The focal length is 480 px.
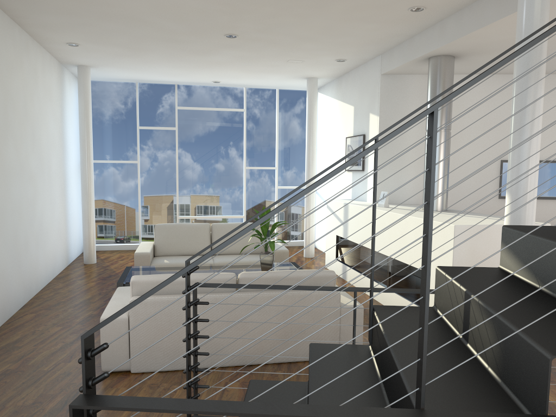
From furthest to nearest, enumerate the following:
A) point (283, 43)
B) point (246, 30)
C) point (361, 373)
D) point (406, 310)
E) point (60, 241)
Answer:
1. point (60, 241)
2. point (283, 43)
3. point (246, 30)
4. point (406, 310)
5. point (361, 373)

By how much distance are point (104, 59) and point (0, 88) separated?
6.21ft

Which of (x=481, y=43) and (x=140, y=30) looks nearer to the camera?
(x=481, y=43)

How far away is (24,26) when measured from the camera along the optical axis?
164 inches

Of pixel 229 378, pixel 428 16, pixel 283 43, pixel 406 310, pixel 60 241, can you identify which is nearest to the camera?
pixel 406 310

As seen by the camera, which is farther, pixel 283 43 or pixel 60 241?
pixel 60 241

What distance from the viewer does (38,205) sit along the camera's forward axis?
4.66 metres

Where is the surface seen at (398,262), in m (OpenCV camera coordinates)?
(1.01, 0.35, 4.03)

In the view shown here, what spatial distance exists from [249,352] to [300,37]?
9.56 ft

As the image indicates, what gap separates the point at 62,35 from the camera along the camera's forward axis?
4.43m

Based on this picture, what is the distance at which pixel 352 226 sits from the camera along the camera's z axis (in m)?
5.05

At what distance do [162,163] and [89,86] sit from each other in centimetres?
160

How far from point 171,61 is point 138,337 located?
3.65 meters

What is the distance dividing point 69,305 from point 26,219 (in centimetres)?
87

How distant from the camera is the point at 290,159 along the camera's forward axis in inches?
294

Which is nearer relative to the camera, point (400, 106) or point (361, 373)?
point (361, 373)

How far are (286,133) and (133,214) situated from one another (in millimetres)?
2600

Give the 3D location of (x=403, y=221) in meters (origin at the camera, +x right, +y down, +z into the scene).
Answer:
(1.02, 0.00, 3.92)

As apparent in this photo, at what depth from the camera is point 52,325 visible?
3665mm

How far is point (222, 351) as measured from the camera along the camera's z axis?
114 inches

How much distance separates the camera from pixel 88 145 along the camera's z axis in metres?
5.85

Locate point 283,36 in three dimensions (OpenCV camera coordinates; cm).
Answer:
(5, -168, 439)

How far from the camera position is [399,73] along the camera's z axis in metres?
4.95
